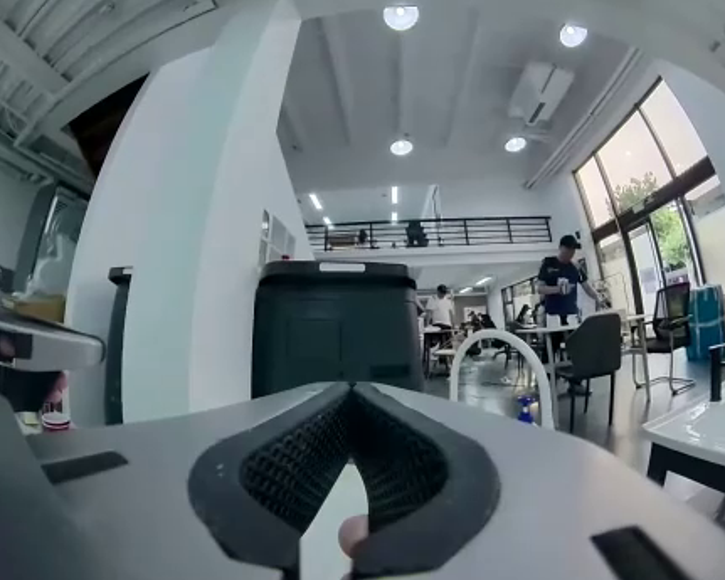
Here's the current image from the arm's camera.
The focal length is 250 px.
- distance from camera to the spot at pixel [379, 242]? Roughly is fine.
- ~254 in
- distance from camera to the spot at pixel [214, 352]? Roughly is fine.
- ~20 in
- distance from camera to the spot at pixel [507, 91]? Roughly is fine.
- ~151 in
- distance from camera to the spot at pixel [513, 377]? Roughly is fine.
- ~135 in
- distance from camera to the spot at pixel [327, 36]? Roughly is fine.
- ~122 in
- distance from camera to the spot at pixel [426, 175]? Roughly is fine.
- ~235 in
